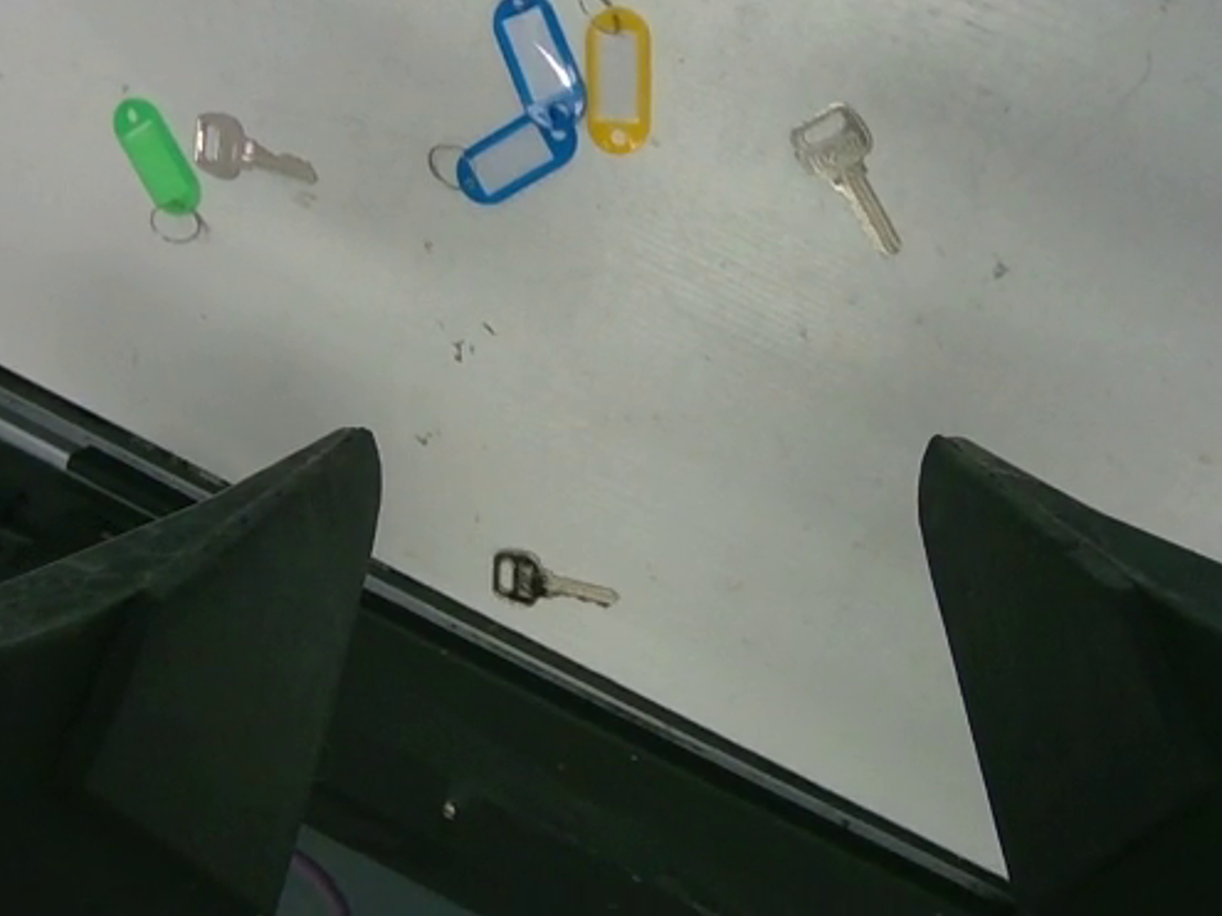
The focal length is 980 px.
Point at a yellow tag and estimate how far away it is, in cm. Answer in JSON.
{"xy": [618, 35], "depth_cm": 32.7}
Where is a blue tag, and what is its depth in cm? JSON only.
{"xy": [509, 159], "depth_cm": 34.9}
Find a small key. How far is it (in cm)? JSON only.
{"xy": [838, 156], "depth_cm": 32.2}
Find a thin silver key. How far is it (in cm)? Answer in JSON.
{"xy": [519, 578], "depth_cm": 40.1}
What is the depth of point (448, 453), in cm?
39.2
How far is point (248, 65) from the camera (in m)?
0.363
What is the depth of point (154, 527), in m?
0.101
